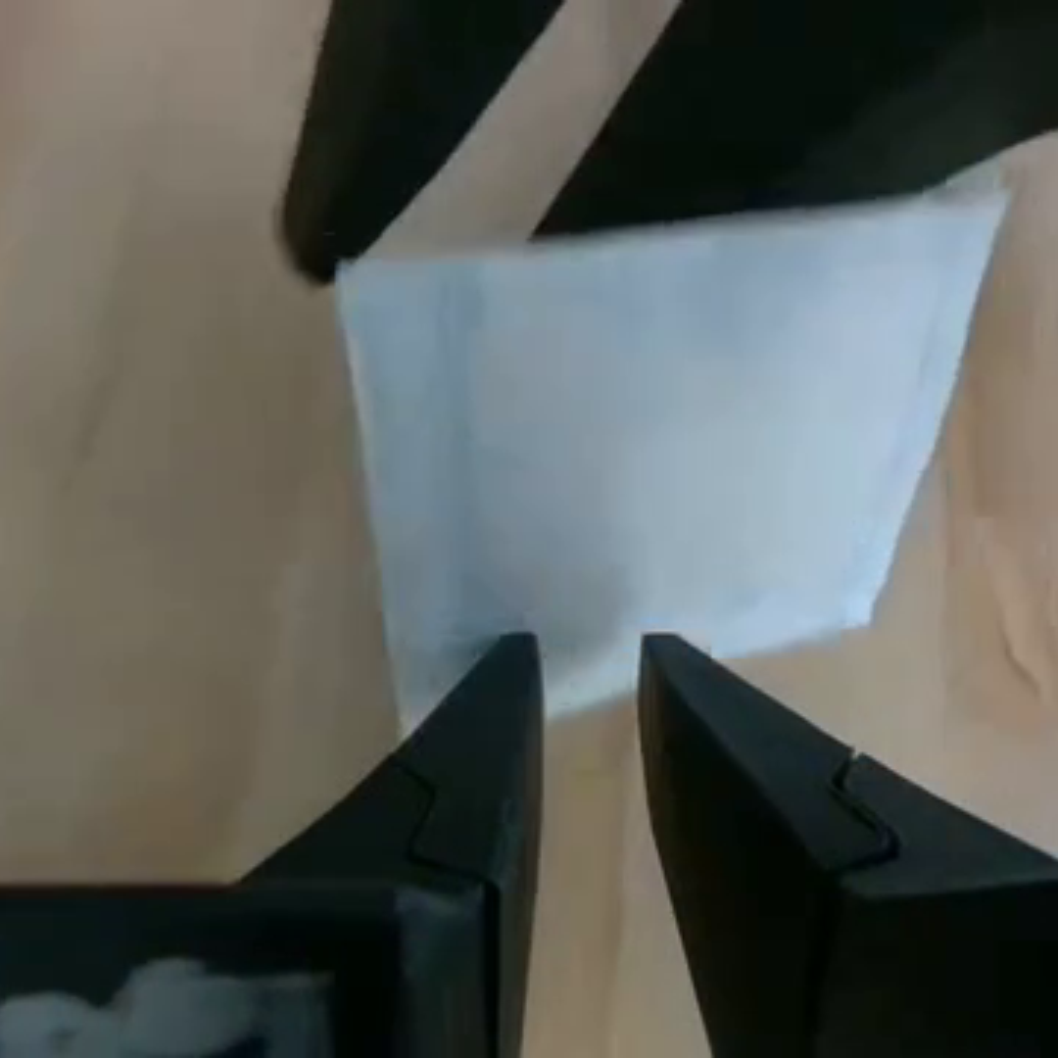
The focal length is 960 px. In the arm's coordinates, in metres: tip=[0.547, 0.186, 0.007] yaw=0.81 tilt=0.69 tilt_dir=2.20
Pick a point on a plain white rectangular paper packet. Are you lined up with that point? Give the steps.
Plain white rectangular paper packet: pixel (650, 398)
Spot straight below the gripper: (600, 697)
Offset right in the picture ~ -0.001 m
Offset up in the picture ~ 0.025 m
Picture right, in the arm's axes = (cos(yaw), sin(yaw)) = (cos(0.81), sin(0.81)) = (0.689, 0.724)
Picture up, in the arm's axes = (-sin(yaw), cos(yaw)) = (-0.724, 0.689)
Move = offset right * picture right + offset up * picture up = -0.001 * (0.689, 0.724) + 0.025 * (-0.724, 0.689) = (-0.019, 0.017) m
Target = tip + move = (0.547, 0.186) + (-0.019, 0.017) = (0.528, 0.203) m
Length of the move = sqrt((-0.019)**2 + 0.017**2) = 0.025 m
Lined up (within 0.02 m)? 0.025 >= 0.02, so no
